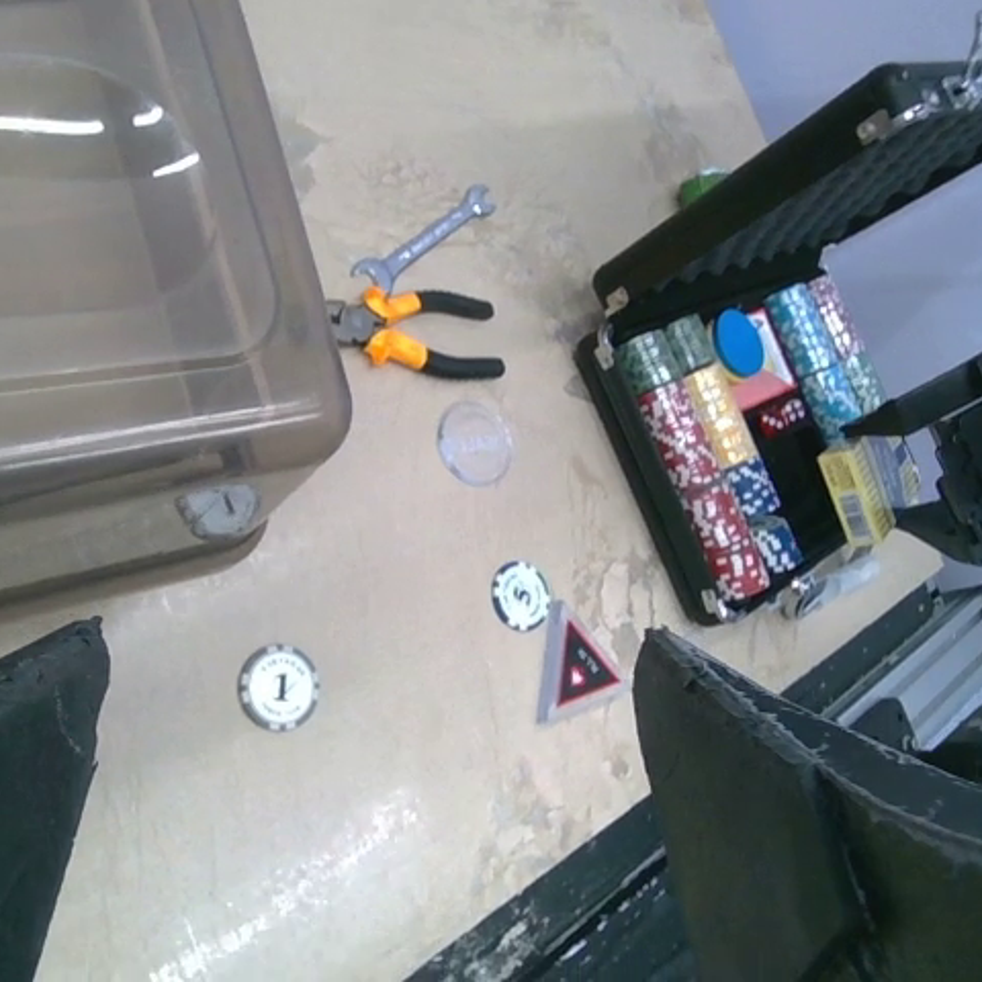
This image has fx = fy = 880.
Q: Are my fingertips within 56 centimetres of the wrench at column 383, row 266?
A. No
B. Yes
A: B
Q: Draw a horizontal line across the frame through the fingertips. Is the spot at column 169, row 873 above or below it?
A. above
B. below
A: B
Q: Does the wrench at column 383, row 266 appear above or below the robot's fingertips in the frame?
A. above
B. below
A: A
